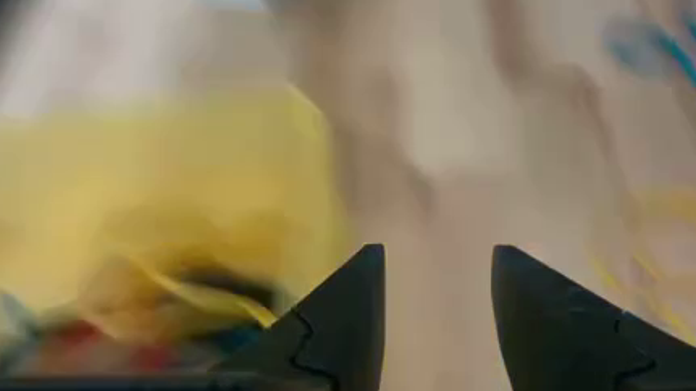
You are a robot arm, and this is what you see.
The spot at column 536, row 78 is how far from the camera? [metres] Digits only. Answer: 0.241
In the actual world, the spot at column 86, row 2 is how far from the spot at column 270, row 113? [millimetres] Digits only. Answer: 258
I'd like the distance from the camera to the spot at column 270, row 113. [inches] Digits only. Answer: 7.1
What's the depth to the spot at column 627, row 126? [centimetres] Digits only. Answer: 21.7
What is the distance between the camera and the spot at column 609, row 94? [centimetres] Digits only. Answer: 22.7
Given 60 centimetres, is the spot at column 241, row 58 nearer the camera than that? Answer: Yes
